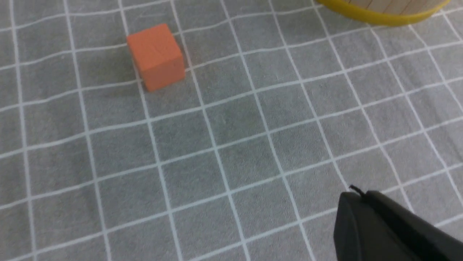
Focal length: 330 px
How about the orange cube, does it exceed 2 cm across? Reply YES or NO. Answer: YES
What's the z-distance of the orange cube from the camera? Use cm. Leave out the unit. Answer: 26.2
